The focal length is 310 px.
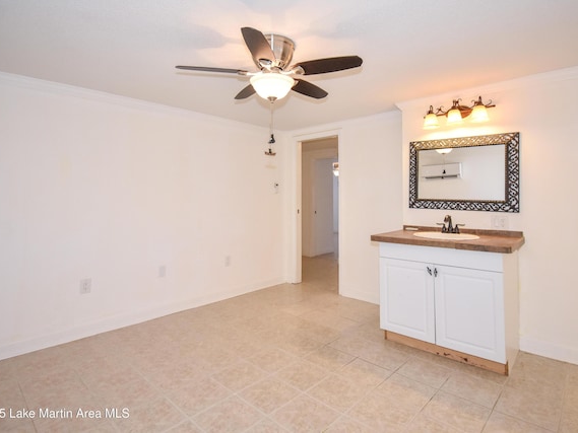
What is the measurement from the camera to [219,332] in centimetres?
288

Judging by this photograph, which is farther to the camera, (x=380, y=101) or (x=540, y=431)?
(x=380, y=101)

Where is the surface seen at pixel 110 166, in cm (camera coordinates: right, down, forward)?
(-170, -47, 296)

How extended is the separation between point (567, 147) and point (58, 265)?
4.22 meters

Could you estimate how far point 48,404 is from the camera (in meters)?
1.88

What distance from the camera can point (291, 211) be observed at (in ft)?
15.0

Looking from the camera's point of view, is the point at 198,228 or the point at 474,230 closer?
the point at 474,230

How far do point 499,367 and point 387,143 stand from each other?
2374 mm

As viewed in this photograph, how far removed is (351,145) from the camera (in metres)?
3.81

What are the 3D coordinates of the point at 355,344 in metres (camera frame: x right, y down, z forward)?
(0.56, 1.09, 2.61)

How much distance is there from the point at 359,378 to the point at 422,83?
93.9 inches

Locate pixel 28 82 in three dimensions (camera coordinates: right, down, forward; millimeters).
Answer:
(-2093, -1081, 2510)

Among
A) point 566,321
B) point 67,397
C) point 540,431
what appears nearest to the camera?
point 540,431

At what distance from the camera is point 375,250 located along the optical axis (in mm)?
3662

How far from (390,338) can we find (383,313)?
227 millimetres

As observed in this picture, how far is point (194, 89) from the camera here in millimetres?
2775

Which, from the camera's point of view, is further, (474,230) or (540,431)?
(474,230)

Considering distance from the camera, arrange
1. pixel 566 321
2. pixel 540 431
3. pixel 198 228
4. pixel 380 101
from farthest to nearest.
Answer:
pixel 198 228, pixel 380 101, pixel 566 321, pixel 540 431

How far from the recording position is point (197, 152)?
3591mm

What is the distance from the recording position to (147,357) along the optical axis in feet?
7.93

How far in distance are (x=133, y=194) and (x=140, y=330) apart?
1326 mm

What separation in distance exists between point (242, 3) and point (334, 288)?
3.53 meters

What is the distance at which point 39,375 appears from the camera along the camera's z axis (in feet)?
7.15
